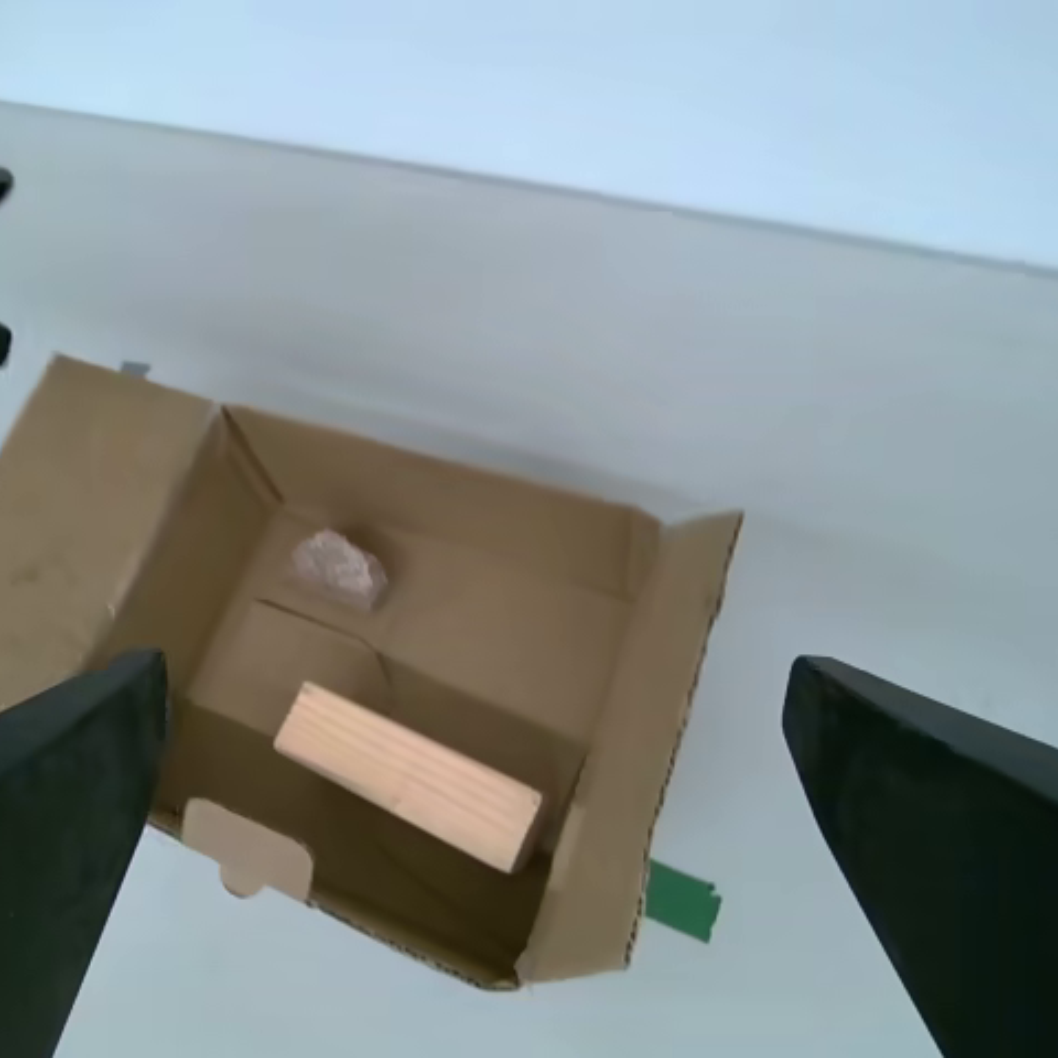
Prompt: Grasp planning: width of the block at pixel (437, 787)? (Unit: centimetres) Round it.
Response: 3 cm

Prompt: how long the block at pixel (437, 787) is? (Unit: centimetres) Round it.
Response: 12 cm

